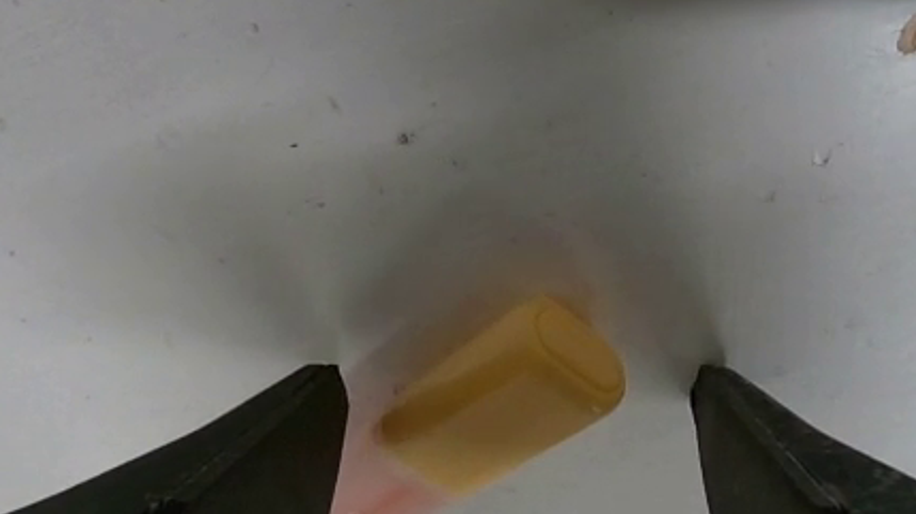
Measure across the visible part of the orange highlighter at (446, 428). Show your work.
Real size ~ 2.2 cm
Edges: (418, 381), (482, 487)
Size in pixels = sqrt((482 - 418)**2 + (487 - 381)**2) = 124 px
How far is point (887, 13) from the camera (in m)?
0.102
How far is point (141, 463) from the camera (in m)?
0.098
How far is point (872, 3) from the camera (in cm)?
10.1
